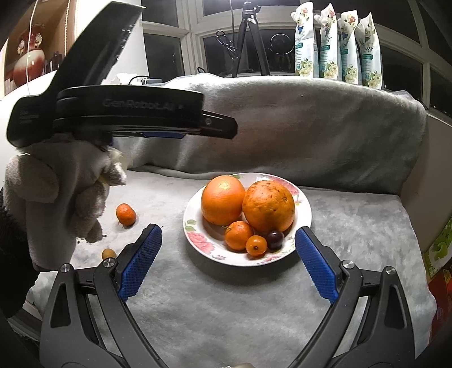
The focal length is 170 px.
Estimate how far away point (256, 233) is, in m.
0.208
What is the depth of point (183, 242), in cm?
23.7
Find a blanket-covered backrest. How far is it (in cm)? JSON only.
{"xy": [282, 127], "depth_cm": 27.0}
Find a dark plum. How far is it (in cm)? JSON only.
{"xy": [275, 239], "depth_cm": 18.3}
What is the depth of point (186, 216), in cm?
24.2
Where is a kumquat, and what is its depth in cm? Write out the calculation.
Pixel: (256, 245)
Endpoints: (245, 246), (267, 246)
Apparent size = 267 - 245 = 22 px
Actual size ≈ 2.4 cm
Distance from the camera = focal length × actual size / apparent size = 170 × 2.4 / 22 = 18.5 cm
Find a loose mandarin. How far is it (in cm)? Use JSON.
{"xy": [126, 214], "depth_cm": 25.9}
